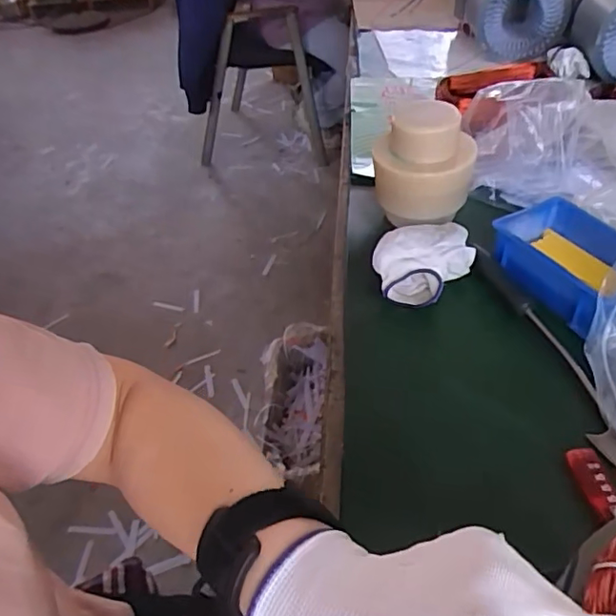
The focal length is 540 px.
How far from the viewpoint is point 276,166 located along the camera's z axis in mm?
2523

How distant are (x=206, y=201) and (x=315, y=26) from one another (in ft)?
2.691

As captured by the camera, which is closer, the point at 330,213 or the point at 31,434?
the point at 31,434

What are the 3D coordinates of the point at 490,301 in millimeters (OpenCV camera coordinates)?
(187, -6, 556)

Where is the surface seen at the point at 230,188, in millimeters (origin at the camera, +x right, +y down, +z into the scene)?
(-337, -519, 2362)

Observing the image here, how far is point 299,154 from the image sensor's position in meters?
2.615

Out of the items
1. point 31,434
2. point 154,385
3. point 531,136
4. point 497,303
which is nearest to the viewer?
point 31,434

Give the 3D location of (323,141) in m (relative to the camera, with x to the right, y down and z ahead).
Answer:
(0.075, -0.798, 2.611)

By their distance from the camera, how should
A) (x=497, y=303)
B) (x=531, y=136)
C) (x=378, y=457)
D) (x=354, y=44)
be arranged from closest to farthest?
(x=378, y=457), (x=497, y=303), (x=531, y=136), (x=354, y=44)

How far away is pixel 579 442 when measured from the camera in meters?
0.431

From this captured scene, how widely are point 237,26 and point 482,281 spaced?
2002 mm

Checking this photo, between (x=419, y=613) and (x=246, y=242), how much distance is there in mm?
1961

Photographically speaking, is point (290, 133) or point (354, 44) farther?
point (290, 133)

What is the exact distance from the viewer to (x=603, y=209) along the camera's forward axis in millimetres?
578

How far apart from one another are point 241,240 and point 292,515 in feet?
6.259

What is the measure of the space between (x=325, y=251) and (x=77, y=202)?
1.169m

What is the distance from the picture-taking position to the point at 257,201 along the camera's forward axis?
227.4 cm

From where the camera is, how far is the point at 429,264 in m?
0.557

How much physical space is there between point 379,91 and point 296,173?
150.1 cm

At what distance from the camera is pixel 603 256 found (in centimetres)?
56.8

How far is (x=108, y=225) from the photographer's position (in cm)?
219.1

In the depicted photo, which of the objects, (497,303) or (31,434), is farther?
(497,303)

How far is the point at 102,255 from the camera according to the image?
2049mm
